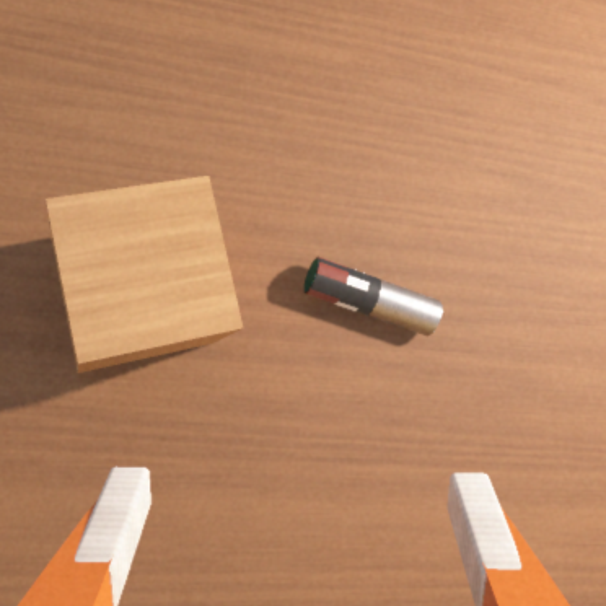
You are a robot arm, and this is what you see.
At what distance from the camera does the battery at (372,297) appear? 257 mm
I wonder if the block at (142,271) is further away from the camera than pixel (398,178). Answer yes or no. no
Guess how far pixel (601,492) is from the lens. 289 mm
